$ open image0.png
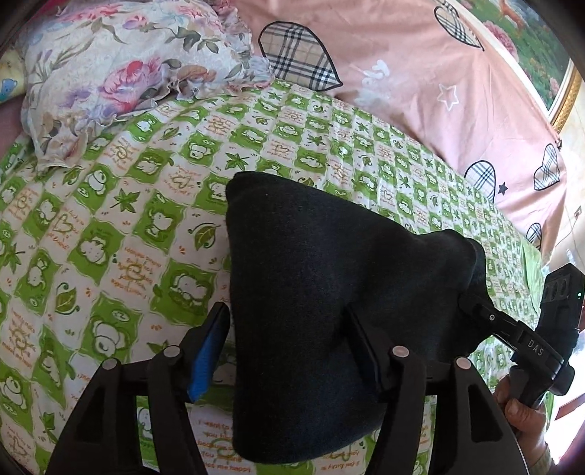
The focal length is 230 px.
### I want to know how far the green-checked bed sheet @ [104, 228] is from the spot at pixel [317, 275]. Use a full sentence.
The 3D distance between the green-checked bed sheet @ [104, 228] and the spot at pixel [317, 275] comes to 6.6 in.

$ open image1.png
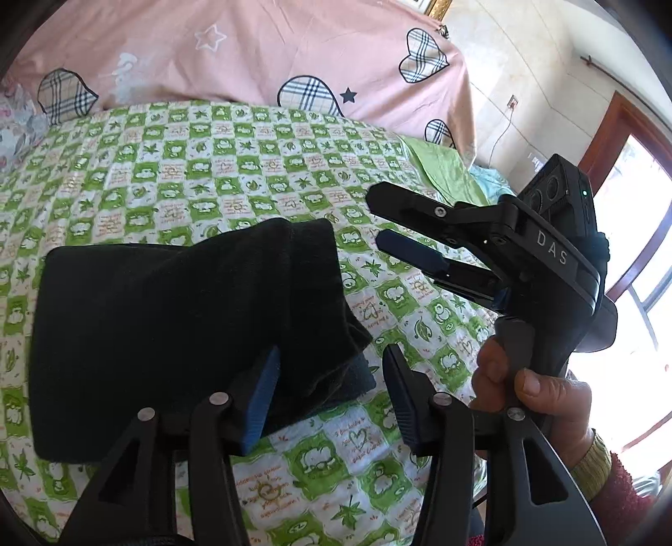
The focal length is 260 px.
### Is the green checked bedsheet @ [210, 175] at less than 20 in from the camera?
yes

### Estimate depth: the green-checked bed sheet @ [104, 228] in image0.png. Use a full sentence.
From the lens, the green-checked bed sheet @ [104, 228] in image0.png is about 5.4 in away.

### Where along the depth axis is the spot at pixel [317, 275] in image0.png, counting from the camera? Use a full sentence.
Relative to the camera, the spot at pixel [317, 275] in image0.png sits at a depth of 4.3 in.

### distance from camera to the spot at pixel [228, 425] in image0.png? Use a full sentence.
The range from the camera to the spot at pixel [228, 425] in image0.png is 4.0 in.

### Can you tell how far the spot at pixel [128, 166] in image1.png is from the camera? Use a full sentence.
The spot at pixel [128, 166] in image1.png appears at a camera distance of 10.0 in.

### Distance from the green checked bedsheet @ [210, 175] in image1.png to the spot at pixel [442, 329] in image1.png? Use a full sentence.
From the spot at pixel [442, 329] in image1.png to the green checked bedsheet @ [210, 175] in image1.png it is 14.3 in.

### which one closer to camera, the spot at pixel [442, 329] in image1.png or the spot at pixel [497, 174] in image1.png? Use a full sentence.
Weighing the spot at pixel [442, 329] in image1.png against the spot at pixel [497, 174] in image1.png for camera distance, the nearer is the spot at pixel [442, 329] in image1.png.

